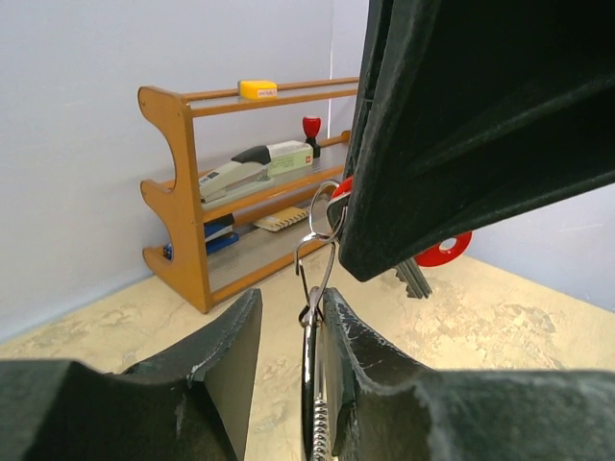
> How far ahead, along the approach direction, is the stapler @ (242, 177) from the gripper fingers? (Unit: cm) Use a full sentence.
Only counting the approach direction, the stapler @ (242, 177) is forward of the fingertip plane by 35.6 cm.
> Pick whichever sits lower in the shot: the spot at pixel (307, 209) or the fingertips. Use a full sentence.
In the shot, the fingertips appear lower than the spot at pixel (307, 209).
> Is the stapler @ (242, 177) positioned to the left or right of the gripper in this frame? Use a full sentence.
Relative to my fingers, the stapler @ (242, 177) is on my left.
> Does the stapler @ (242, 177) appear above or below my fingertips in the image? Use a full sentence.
The stapler @ (242, 177) appears above the fingertips in the image.
